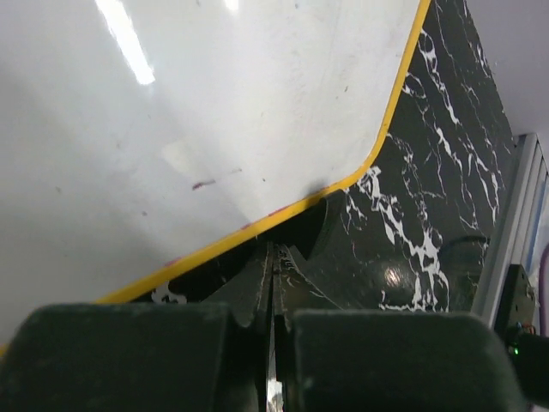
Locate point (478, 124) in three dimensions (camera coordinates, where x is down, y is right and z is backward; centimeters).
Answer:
(-8.4, 20.1, -32.9)

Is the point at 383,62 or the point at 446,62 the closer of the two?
the point at 383,62

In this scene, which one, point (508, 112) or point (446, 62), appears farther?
point (508, 112)

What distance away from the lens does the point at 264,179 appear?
0.107m

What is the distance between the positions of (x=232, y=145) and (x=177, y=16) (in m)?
0.033

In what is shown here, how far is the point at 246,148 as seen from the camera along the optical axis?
95mm

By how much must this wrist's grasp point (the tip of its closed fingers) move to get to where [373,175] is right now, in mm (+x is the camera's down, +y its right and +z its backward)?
(-41, 64, -62)

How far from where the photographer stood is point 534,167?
44.8 cm

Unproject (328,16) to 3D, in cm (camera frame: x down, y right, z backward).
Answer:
(-5.3, 1.4, -9.1)

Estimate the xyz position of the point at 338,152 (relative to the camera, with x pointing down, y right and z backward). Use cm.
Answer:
(-2.2, 2.4, -13.0)

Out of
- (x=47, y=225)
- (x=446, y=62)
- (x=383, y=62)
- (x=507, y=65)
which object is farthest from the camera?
(x=507, y=65)

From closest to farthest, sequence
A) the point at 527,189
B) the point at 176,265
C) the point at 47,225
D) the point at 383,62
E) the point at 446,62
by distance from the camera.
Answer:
the point at 47,225 < the point at 176,265 < the point at 383,62 < the point at 446,62 < the point at 527,189

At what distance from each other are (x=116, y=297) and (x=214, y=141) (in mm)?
48

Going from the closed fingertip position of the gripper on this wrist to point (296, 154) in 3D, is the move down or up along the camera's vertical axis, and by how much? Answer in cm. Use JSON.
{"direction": "up", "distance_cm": 3.7}

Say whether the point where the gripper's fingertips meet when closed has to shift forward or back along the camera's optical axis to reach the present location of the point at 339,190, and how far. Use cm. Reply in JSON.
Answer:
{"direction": "back", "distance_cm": 1.8}

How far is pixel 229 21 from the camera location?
0.073 m

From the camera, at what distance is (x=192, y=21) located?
0.226 ft

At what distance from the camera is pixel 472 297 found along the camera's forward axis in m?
0.298

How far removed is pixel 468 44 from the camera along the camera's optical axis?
12.81 inches

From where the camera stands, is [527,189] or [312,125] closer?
[312,125]

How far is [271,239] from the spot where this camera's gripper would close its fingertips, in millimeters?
6

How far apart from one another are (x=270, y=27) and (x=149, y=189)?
4.8cm

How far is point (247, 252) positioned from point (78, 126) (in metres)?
0.089

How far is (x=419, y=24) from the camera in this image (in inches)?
4.83

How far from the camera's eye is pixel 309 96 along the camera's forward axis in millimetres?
102

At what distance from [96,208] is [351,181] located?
0.349 ft
